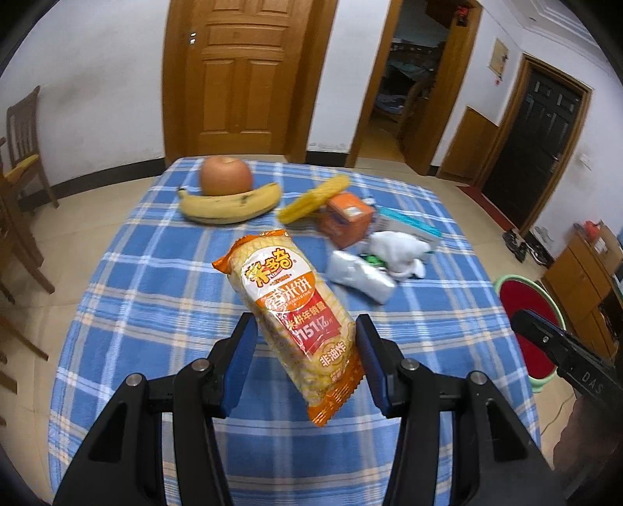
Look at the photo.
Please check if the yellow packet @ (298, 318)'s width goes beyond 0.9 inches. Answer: Yes
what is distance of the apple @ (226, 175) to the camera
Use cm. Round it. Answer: Approximately 27 centimeters
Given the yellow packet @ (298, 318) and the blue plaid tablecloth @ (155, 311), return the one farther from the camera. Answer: The blue plaid tablecloth
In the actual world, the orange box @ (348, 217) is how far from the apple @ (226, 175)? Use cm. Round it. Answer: Approximately 16 centimeters
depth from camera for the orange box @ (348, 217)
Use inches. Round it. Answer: Approximately 10 inches
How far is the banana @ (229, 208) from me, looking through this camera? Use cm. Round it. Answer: Approximately 27 centimeters
